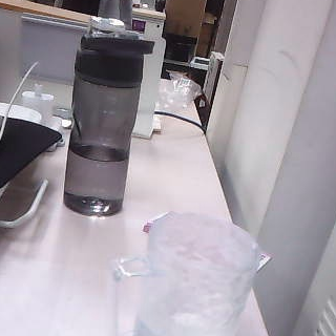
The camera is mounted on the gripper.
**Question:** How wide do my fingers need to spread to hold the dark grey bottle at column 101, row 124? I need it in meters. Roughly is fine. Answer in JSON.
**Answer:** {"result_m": 0.07}

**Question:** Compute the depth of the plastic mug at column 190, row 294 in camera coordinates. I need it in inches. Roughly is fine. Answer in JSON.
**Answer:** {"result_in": 12}

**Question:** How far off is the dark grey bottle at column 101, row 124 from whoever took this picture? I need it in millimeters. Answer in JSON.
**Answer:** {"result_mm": 480}

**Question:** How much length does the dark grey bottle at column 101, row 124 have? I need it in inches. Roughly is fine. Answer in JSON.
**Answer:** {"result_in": 8}

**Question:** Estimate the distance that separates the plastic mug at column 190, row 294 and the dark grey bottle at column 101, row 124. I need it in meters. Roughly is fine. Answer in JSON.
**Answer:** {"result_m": 0.23}

